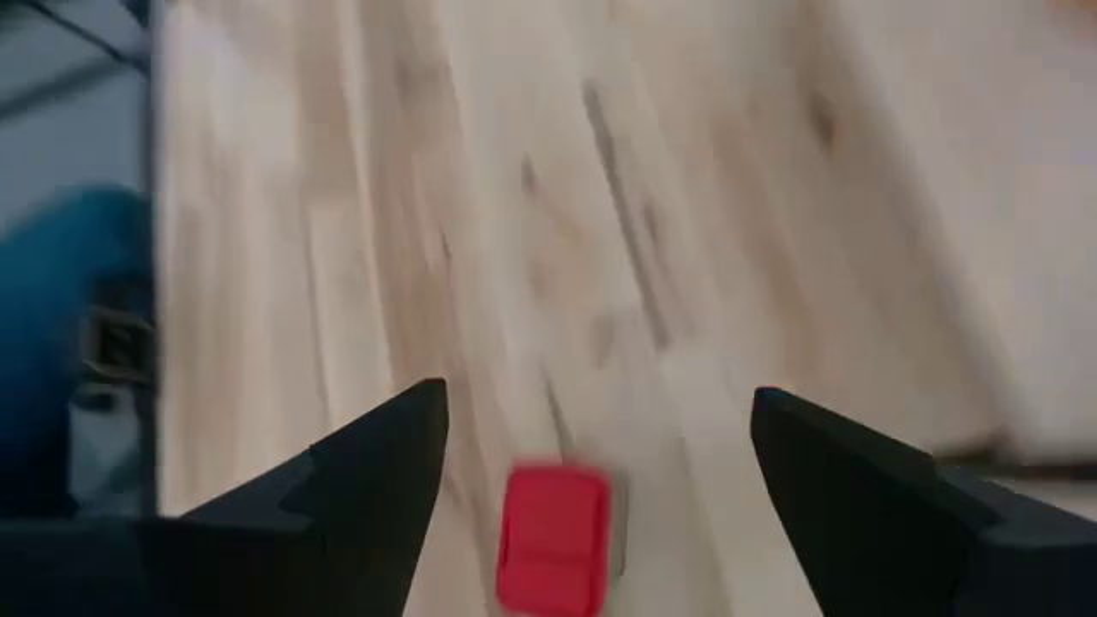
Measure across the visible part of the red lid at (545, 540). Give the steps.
True size ≈ 4.7 cm
Opposite edges: (502, 536), (608, 546)
Apparent size = √((608 − 502)² + (546 − 536)²) = 106 px
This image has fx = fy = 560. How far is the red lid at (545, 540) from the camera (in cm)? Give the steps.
Depth = focal length × true size / apparent size = 560 × 4.7 / 106 = 24.8 cm
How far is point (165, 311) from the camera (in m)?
0.438
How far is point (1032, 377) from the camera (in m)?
0.282
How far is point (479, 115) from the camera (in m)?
0.409
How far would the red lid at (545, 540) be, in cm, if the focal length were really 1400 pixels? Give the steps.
Depth = focal length × true size / apparent size = 1400 × 4.7 / 106 = 62.1 cm
